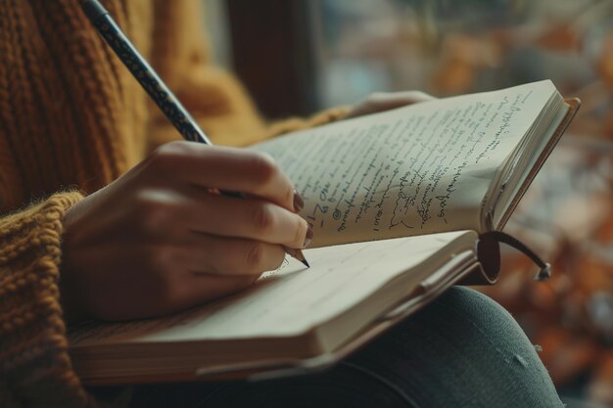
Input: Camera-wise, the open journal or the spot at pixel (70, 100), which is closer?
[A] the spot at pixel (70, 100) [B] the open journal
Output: [B]
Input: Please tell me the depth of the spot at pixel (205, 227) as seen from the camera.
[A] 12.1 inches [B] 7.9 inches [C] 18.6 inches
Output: [C]
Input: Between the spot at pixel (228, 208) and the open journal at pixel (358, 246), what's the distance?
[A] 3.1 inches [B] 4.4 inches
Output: [A]
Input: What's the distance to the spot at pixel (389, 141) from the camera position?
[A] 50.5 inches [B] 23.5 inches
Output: [B]
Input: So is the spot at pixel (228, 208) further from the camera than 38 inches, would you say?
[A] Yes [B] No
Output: [B]
